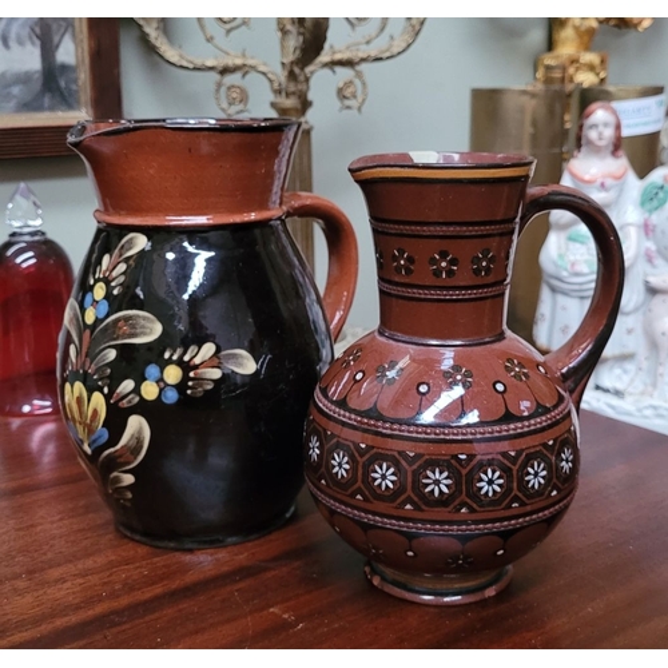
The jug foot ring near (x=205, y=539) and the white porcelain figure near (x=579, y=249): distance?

roughly 0.449 meters

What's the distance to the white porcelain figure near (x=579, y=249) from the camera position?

roughly 0.998 meters

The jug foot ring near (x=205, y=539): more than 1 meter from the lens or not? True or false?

false

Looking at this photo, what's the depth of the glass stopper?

roughly 0.859 meters

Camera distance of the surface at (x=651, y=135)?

roughly 1.074 meters

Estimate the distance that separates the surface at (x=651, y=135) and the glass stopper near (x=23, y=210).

roughly 0.504 meters

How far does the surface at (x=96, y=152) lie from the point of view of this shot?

roughly 0.628 meters

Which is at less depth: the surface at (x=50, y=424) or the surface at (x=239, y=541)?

the surface at (x=239, y=541)

